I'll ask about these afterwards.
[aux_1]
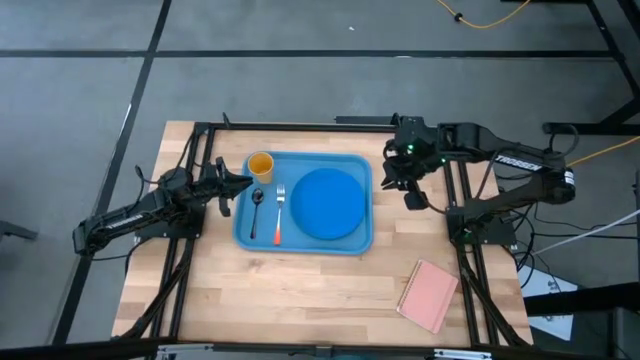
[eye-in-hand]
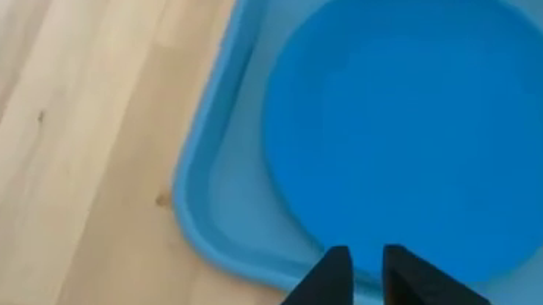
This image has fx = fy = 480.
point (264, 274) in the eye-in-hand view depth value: 13.1 in
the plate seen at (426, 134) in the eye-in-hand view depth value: 14.6 in
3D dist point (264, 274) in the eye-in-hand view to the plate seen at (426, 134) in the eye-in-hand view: 6.6 in
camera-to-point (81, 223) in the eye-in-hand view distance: 14.8 in
